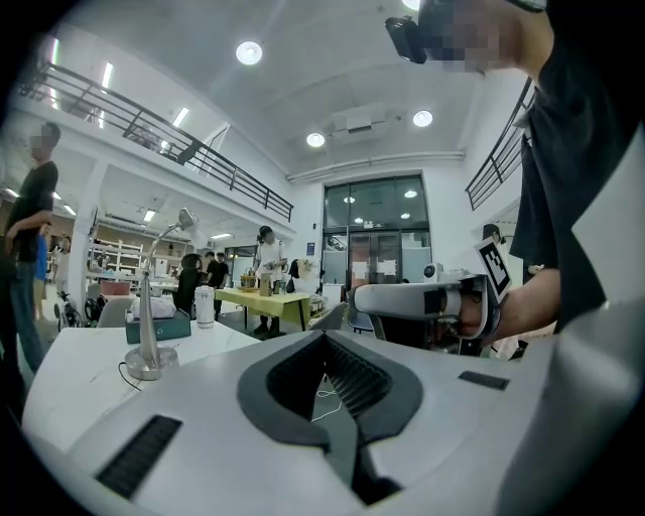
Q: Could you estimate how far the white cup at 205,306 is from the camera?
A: Around 0.56 m.
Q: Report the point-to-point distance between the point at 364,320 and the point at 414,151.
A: Around 5.21 m.
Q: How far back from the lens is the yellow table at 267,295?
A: Around 1.70 m.
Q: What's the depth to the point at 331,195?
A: Around 5.48 m.
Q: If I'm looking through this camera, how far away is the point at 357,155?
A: Around 4.55 m.
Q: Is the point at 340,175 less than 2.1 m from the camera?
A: No.
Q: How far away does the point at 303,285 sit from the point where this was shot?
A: Around 4.88 m.
